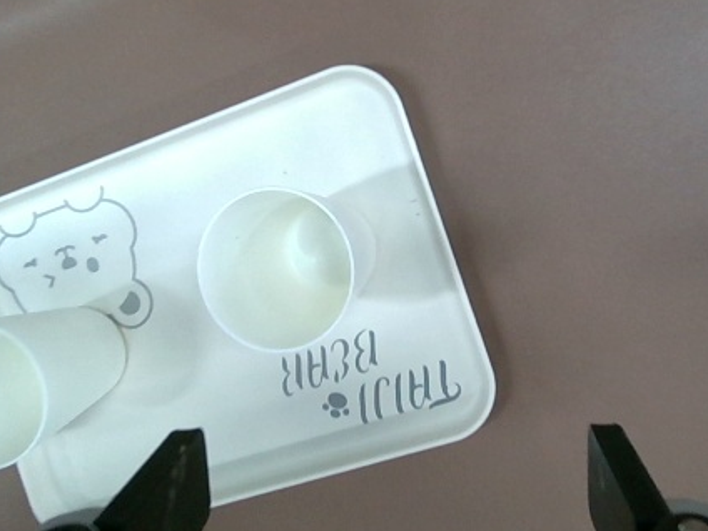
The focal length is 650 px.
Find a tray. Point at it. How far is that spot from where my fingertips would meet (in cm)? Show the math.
Where the fingertips would meet: pixel (397, 436), depth: about 16.4 cm
Tray: pixel (396, 383), depth: about 37.7 cm
Ahead = object depth - fingertip depth = 37.7 - 16.4 = 21.3 cm
Right of the fingertips: about -1.4 cm
Down from the fingertips: about 4.6 cm
Total distance = sqrt(ahead^2 + right^2 + down^2) = sqrt(21.3^2 + (-1.4)^2 + 4.6^2) = 21.8 cm
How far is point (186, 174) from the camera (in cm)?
39.1
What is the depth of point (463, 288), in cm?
36.7
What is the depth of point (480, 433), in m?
0.372
